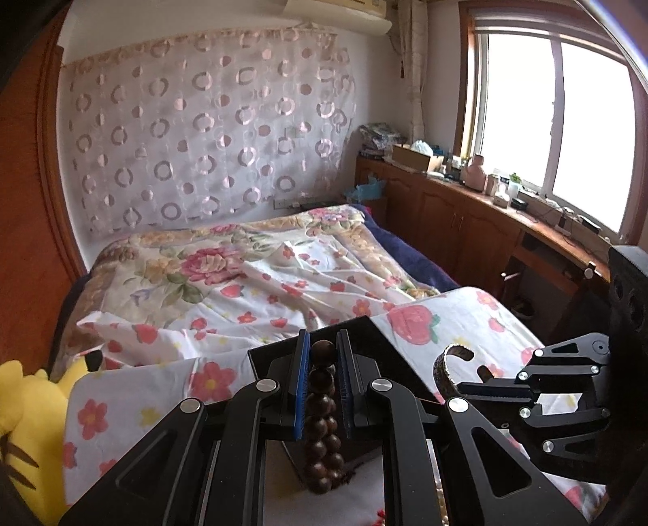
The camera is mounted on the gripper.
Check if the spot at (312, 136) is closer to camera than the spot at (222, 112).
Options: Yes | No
No
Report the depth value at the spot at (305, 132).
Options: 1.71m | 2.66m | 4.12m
1.71m
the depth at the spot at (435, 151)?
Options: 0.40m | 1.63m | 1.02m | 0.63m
1.63m
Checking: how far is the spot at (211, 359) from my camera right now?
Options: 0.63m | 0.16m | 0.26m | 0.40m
0.26m
